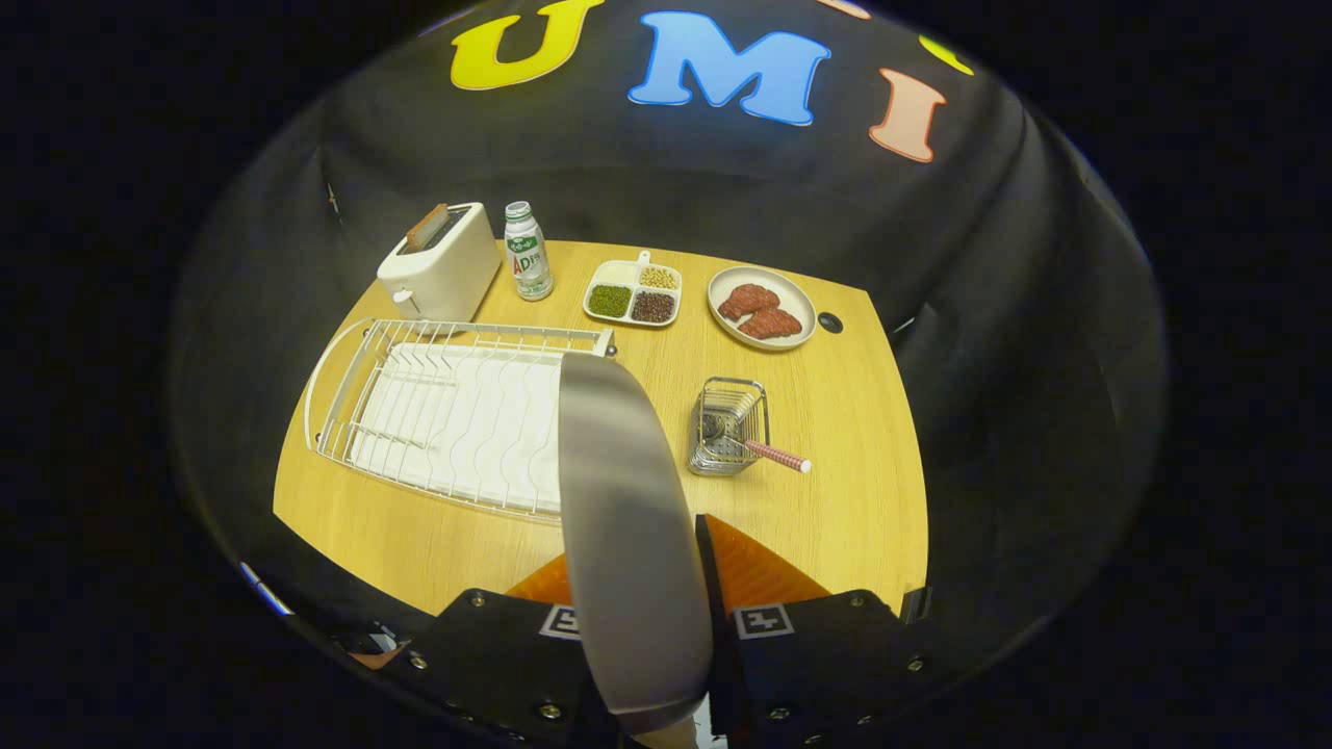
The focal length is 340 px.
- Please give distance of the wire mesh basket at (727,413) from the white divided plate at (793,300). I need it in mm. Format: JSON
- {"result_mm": 318}
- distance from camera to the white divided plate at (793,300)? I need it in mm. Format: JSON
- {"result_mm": 602}
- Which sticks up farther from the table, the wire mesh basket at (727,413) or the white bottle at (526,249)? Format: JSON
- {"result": "white bottle"}
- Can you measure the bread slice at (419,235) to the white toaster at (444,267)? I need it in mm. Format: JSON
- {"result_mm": 94}
